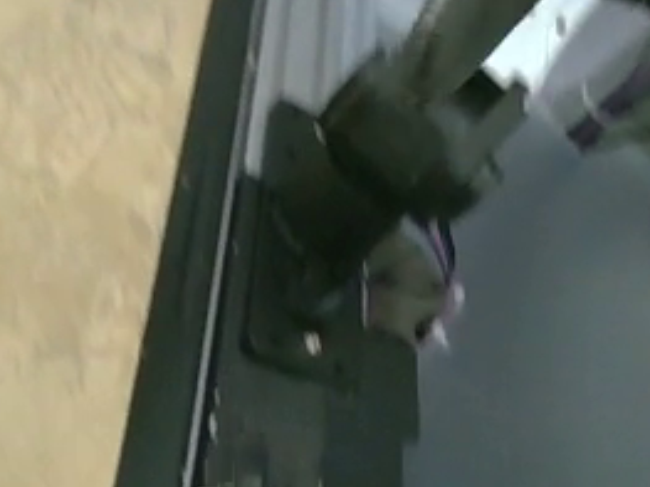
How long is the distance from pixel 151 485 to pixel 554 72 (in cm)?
54.0

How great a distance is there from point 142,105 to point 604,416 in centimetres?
35.7

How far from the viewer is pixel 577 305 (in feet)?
2.265

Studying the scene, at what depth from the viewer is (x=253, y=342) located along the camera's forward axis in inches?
19.23

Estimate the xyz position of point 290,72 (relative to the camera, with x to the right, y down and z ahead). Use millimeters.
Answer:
(-23, -111, 653)

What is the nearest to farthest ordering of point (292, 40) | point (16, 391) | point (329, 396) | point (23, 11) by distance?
1. point (16, 391)
2. point (329, 396)
3. point (23, 11)
4. point (292, 40)

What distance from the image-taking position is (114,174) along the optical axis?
0.516 m

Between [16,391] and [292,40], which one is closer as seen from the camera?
[16,391]

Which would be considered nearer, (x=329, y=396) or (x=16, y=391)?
(x=16, y=391)

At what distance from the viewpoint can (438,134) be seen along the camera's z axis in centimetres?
45.7

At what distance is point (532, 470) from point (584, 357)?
4.95 inches

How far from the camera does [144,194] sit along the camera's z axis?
1.707 feet

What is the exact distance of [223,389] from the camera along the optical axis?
0.470m

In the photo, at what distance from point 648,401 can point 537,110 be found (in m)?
0.270

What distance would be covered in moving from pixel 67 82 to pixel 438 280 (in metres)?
0.244

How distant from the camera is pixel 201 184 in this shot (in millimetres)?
551

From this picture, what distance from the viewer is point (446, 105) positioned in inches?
18.17

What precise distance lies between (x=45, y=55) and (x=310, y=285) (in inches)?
7.54

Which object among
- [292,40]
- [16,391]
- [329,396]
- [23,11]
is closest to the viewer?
[16,391]

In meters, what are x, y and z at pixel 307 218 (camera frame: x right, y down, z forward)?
(-0.010, -0.012, 0.529)

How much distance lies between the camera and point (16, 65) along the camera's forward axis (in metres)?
0.519

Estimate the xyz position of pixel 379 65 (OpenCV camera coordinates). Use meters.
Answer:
(0.025, -0.083, 0.469)

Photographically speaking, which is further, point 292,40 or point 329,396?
point 292,40
